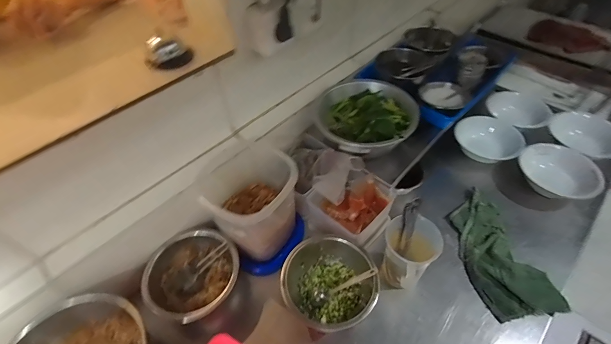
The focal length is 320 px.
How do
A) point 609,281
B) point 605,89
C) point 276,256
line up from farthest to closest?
point 609,281, point 605,89, point 276,256

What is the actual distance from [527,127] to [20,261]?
1079 mm

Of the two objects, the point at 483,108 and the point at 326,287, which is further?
the point at 483,108

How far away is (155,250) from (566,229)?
2.759 feet

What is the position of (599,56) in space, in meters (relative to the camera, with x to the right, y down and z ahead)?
(0.899, -0.353, 0.979)

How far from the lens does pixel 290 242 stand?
0.659 m

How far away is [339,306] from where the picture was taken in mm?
593

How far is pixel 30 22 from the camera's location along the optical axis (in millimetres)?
638

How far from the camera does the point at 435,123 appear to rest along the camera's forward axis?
0.755 meters

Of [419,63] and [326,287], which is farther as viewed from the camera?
[419,63]

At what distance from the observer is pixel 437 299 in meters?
0.600

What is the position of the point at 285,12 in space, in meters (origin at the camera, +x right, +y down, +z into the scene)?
(-0.034, -0.274, 0.548)

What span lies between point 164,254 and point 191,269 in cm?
7.4

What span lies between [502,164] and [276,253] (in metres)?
0.568

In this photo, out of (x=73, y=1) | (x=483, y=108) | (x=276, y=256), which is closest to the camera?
(x=276, y=256)

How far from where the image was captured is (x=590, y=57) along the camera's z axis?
0.987m

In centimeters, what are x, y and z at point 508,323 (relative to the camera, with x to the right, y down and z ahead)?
(35.8, 26.7, 56.4)

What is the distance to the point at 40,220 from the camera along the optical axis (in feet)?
1.661

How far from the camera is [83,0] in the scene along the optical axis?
2.382ft

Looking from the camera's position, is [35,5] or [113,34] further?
[113,34]

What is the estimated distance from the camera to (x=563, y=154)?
0.738 meters

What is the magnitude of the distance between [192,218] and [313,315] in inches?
11.49

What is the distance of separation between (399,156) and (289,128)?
27.4cm
